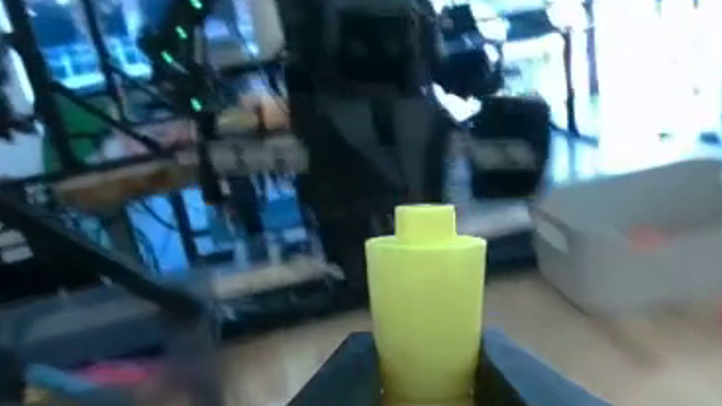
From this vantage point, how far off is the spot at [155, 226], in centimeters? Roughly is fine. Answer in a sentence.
From the viewpoint of this photo, the spot at [155, 226] is 263 cm away.

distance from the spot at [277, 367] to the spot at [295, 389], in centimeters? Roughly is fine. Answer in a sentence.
Measured point to point, the spot at [277, 367] and the spot at [295, 389] are 4 cm apart.

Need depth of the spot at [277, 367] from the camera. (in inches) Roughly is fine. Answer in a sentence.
Looking through the camera, the spot at [277, 367] is about 21 in away.

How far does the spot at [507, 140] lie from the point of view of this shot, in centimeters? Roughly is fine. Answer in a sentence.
In this image, the depth of the spot at [507, 140] is roughly 35 cm.

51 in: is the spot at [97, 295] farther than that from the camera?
No

